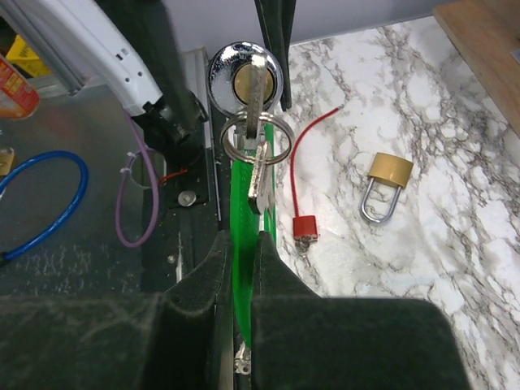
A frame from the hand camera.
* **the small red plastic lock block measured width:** 3 cm
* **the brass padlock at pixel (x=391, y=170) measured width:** 4 cm
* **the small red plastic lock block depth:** 45 cm
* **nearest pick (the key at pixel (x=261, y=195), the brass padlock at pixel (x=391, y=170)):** the key
